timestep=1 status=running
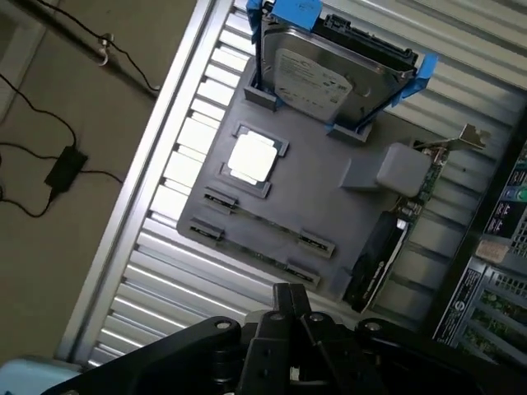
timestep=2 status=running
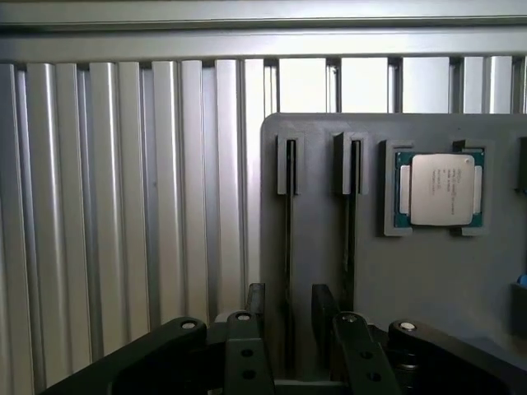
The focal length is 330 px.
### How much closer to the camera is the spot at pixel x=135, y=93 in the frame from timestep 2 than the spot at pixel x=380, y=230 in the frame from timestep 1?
8.9 cm

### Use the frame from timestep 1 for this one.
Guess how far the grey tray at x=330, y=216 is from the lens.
approx. 34.4 cm

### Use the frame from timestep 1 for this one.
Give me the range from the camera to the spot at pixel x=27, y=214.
approx. 123.1 cm

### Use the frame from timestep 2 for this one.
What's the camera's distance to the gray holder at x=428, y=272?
approx. 20.5 cm

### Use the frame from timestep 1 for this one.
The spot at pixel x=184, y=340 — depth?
approx. 9.3 cm

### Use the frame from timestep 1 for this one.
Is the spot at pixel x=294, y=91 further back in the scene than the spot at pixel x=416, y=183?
yes

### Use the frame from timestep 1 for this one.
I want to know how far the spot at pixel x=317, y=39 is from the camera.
approx. 19.6 cm

